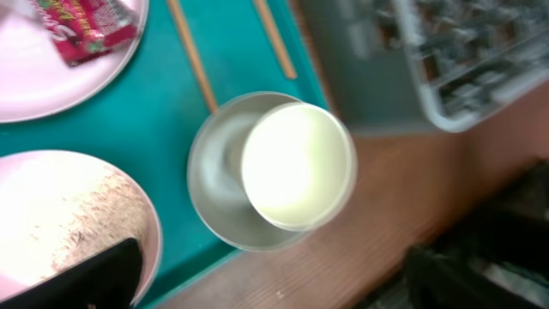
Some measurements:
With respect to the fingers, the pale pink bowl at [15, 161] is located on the left.
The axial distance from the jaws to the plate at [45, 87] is 12.2 centimetres.
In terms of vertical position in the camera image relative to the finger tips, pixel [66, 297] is further down.
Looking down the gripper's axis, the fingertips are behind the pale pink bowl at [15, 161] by 7.3 centimetres.
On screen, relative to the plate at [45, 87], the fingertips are lower.
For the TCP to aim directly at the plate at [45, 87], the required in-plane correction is 16.0 centimetres left and 3.0 centimetres up.
